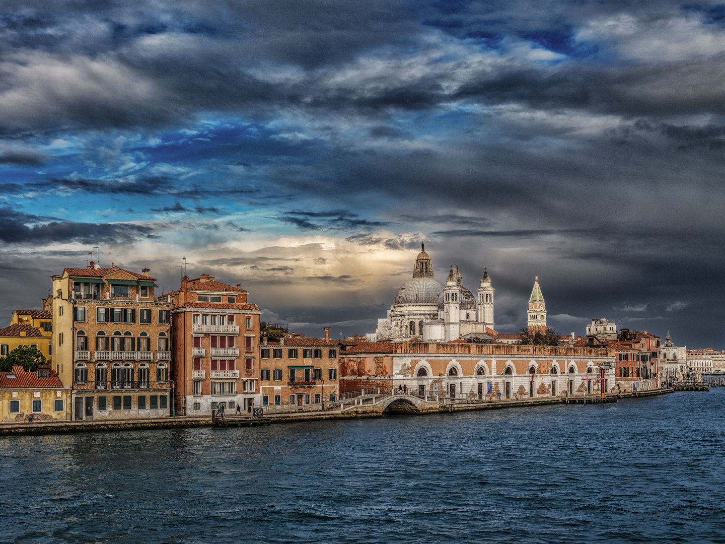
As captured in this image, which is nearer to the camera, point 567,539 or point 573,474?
point 567,539

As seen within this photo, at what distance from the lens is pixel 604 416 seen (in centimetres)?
7687

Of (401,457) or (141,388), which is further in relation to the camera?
(141,388)

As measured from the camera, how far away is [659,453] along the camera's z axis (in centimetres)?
4998

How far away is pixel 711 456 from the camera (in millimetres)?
48991

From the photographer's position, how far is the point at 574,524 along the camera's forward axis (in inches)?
1224

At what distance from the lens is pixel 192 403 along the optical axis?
2459 inches

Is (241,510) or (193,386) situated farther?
(193,386)

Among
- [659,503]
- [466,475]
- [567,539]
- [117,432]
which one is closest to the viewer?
[567,539]

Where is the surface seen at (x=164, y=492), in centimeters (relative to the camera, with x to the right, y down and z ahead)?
(-887, 989, 3543)

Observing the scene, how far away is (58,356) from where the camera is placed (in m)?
61.7

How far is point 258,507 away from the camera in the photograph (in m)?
33.4

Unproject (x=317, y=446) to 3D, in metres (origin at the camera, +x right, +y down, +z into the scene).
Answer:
(-2.83, 10.96, 49.55)

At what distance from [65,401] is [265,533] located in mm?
32666

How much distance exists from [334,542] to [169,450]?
67.5 ft

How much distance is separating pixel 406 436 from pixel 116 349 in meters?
22.9

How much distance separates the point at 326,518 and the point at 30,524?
1138 centimetres

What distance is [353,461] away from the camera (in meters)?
44.5

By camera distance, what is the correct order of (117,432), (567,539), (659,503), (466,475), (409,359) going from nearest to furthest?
(567,539) → (659,503) → (466,475) → (117,432) → (409,359)

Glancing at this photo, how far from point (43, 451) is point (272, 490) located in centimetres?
1716

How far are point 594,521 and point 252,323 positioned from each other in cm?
3963

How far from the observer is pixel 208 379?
63273 mm

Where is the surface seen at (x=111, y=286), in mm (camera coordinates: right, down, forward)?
(-19369, 1150, 60888)
